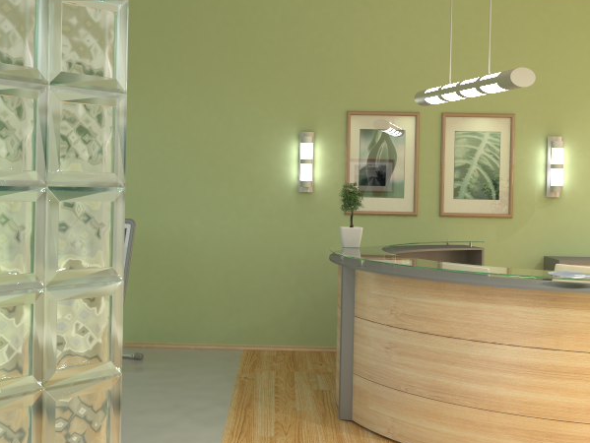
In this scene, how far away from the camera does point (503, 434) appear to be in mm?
5045

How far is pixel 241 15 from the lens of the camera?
8.35 m

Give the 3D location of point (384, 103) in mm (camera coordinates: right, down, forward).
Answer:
(860, -1133, 8412)

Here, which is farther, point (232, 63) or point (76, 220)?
point (232, 63)

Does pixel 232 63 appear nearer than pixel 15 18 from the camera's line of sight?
No

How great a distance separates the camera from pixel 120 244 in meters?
1.86

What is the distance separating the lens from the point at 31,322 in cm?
170

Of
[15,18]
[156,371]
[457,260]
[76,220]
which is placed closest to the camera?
[15,18]

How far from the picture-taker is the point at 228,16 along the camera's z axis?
27.4 ft

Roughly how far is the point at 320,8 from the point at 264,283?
8.87 ft

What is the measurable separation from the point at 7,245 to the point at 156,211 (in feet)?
22.4

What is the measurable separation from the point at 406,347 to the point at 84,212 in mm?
3924

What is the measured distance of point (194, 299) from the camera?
27.8 feet

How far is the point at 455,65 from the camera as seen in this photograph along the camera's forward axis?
8410 mm

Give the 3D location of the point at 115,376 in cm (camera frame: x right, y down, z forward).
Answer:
(-38, 33, 186)

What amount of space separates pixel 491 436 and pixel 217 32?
191 inches

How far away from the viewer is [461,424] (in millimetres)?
5184

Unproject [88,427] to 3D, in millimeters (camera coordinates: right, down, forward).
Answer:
(-431, 430, 1817)

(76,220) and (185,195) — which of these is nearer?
(76,220)

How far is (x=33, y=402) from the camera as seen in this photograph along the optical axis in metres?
1.70

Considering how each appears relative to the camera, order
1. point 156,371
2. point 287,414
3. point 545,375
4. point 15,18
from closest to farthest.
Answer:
1. point 15,18
2. point 545,375
3. point 287,414
4. point 156,371

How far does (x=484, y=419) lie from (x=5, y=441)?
3.88 metres

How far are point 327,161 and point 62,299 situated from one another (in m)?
6.77
